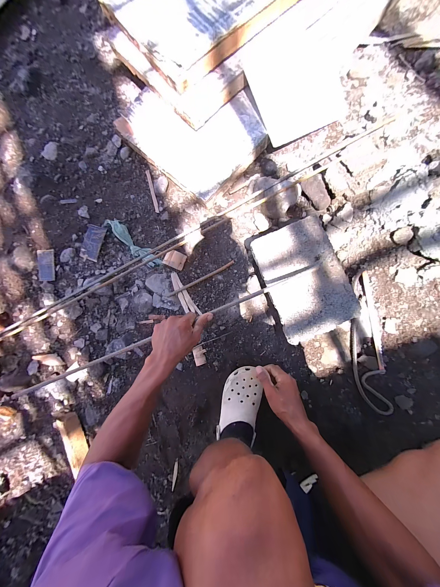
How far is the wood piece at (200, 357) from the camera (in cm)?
64.0
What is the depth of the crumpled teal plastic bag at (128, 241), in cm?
70.5
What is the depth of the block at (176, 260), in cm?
68.3
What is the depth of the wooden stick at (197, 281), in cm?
66.1
